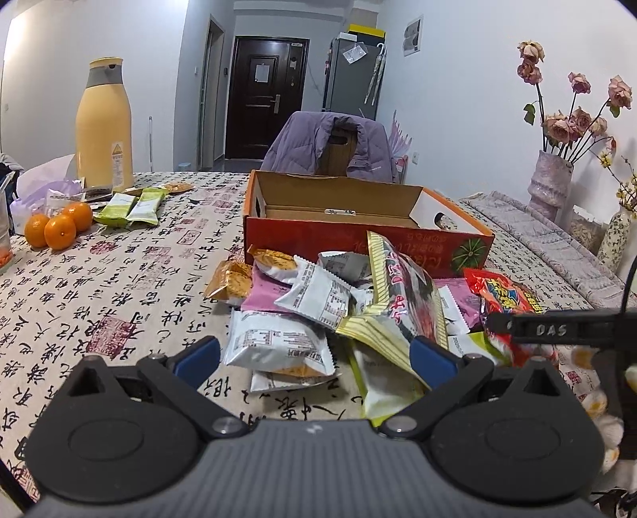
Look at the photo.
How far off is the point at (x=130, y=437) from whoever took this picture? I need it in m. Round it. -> 0.05m, roughly.
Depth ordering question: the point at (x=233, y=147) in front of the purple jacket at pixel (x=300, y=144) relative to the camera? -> no
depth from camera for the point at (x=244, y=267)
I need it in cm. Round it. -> That's 29cm.
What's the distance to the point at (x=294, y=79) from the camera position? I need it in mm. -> About 4076mm.
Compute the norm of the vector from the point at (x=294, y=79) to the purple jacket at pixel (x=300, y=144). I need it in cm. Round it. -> Estimated: 375cm.
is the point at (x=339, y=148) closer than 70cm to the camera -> no
